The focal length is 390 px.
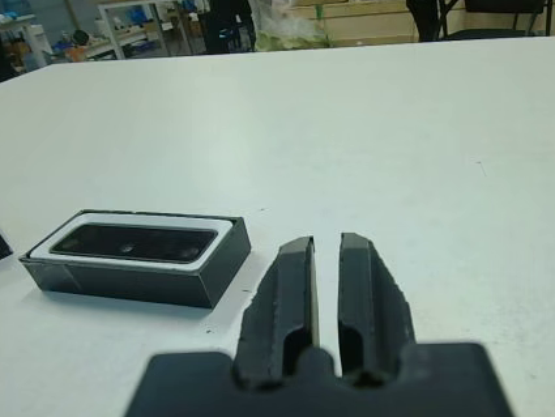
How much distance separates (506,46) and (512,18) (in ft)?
6.743

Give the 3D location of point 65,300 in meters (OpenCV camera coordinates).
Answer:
(-0.106, 0.047, 0.206)

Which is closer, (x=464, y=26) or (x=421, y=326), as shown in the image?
(x=421, y=326)

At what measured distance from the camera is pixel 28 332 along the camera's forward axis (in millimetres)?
191

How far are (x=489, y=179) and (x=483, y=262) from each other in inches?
3.30

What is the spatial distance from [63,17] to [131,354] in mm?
5099

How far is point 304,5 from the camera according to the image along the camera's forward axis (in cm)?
247.9

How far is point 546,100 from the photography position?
1.087 feet

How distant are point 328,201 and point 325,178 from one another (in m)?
0.032

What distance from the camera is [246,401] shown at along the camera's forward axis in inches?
2.11

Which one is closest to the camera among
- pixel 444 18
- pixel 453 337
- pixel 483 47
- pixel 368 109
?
pixel 453 337

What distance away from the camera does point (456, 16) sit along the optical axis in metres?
2.244

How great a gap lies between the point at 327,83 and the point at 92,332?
0.394 metres

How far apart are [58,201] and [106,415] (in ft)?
0.717

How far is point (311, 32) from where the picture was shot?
247.7cm

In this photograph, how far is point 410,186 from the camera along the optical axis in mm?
246

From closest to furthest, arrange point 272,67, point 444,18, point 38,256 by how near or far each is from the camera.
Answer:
point 38,256 < point 272,67 < point 444,18

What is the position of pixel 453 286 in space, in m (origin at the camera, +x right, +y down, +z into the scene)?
(0.079, 0.035, 0.163)

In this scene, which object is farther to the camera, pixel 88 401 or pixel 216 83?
pixel 216 83

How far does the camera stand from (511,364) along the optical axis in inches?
4.93

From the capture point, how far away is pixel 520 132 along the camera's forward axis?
287mm

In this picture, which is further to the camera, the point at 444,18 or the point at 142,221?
the point at 444,18

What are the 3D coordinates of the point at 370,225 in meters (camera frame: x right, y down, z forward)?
(0.053, 0.009, 0.217)
